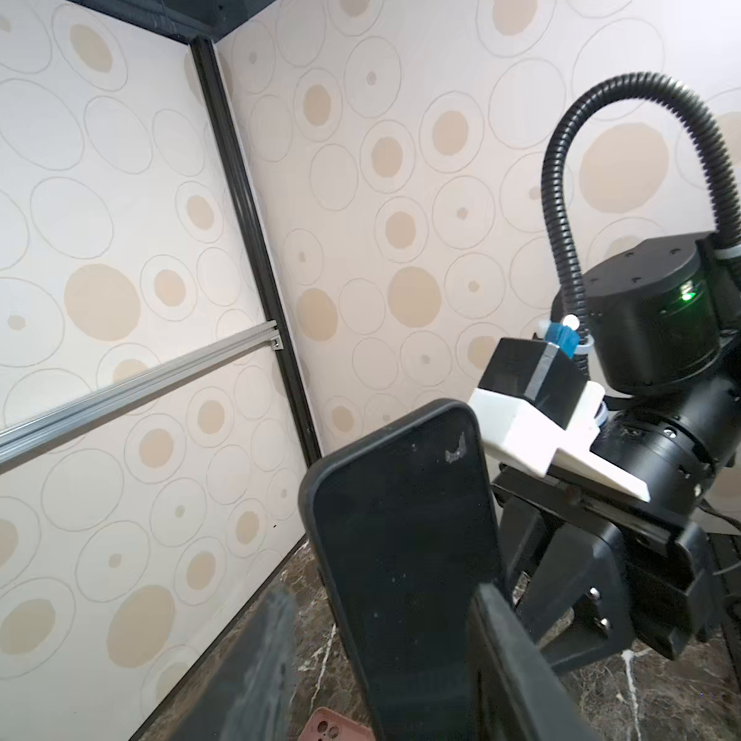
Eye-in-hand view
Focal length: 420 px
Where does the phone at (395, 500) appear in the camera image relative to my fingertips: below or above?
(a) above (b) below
a
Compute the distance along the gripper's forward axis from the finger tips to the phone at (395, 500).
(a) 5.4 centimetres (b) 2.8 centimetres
a
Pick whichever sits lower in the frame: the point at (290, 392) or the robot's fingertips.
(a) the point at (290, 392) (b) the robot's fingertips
b
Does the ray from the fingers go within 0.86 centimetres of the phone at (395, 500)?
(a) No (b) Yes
a
